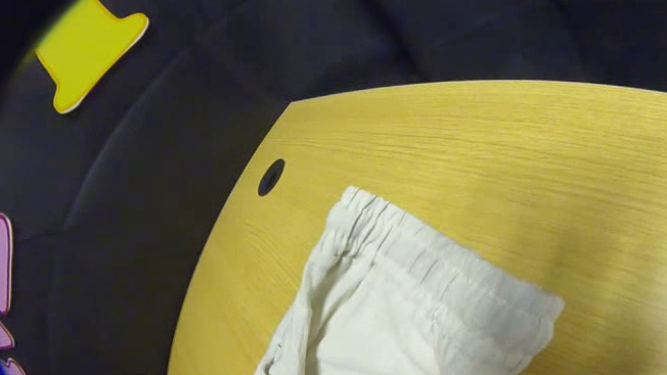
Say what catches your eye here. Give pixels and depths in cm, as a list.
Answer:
- trousers (385, 326): 16.4 cm

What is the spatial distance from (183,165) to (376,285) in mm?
458

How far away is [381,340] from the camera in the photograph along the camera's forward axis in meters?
0.161

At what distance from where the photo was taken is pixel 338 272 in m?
0.204

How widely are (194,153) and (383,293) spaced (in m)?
0.472

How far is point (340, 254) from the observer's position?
203mm

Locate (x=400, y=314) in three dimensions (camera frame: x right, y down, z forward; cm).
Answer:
(3.3, 7.6, 16.0)

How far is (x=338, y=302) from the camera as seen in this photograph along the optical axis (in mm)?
197

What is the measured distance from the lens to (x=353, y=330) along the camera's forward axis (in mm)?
179

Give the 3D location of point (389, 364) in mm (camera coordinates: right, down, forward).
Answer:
(23, 106, 150)

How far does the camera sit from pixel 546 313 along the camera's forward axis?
0.098 metres

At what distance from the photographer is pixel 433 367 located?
12.8 cm

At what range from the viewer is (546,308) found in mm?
99

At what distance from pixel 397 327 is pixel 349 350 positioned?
40 millimetres
